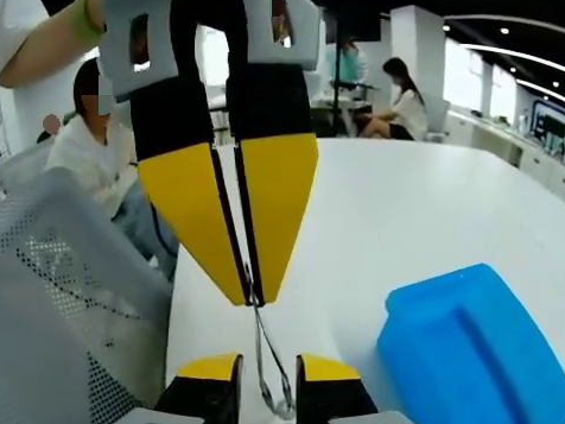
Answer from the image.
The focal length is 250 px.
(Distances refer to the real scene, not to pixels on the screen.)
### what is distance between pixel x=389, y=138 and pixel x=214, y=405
84.8 inches

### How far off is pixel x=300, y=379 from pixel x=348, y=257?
7.7 inches

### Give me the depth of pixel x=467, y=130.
89.6 inches

